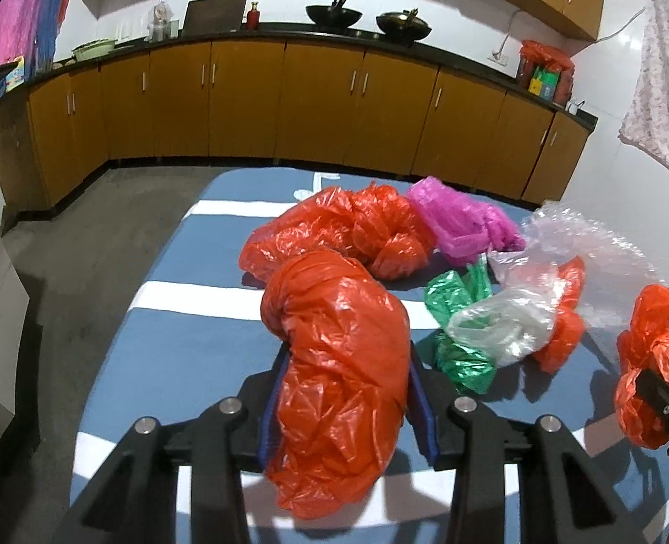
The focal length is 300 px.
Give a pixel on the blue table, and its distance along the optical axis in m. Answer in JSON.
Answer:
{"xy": [167, 349], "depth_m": 0.170}

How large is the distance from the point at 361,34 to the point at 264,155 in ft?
2.76

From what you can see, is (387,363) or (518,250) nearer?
(387,363)

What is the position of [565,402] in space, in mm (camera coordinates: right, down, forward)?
(184, 105, 166)

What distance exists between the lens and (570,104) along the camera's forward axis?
1.28 meters

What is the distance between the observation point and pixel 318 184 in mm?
367

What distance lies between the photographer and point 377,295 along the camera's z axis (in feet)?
0.32

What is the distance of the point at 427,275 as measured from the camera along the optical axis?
261mm

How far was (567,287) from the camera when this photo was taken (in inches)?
7.56

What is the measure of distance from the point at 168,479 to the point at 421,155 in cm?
166.4

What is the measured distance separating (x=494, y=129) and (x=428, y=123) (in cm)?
39.4

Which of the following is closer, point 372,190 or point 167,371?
point 167,371

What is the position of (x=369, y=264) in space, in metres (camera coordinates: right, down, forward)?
(0.027, -0.006, 0.228)

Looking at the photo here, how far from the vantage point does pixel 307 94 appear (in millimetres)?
1256

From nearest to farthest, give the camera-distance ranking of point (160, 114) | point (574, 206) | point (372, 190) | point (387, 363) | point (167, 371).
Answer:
point (387, 363), point (167, 371), point (372, 190), point (160, 114), point (574, 206)

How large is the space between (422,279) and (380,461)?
196mm

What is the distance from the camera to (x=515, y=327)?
13.9cm

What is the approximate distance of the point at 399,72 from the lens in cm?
117.4

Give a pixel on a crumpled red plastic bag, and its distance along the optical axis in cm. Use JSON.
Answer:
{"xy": [341, 373], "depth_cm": 8.4}
